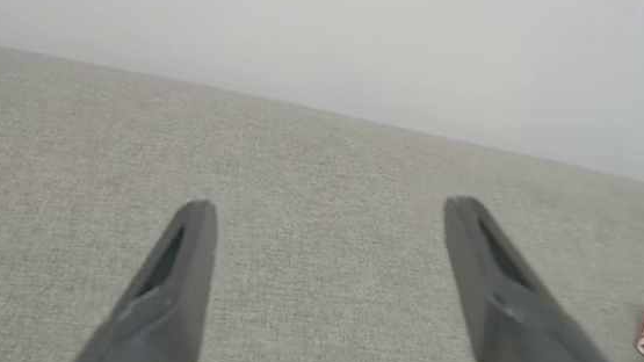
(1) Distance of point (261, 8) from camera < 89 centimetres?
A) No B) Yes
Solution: B) Yes
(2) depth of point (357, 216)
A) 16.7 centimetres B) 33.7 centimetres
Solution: B) 33.7 centimetres
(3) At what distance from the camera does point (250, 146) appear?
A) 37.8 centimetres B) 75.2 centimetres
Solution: A) 37.8 centimetres
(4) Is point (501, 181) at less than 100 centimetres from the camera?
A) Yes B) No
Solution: A) Yes
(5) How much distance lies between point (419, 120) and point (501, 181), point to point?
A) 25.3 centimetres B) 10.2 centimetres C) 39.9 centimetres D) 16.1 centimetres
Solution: A) 25.3 centimetres
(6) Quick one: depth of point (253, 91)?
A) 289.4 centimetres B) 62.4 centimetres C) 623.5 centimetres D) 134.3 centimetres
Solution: B) 62.4 centimetres
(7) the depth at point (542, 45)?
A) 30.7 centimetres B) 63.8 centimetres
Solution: B) 63.8 centimetres
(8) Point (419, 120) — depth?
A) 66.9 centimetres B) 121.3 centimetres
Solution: A) 66.9 centimetres
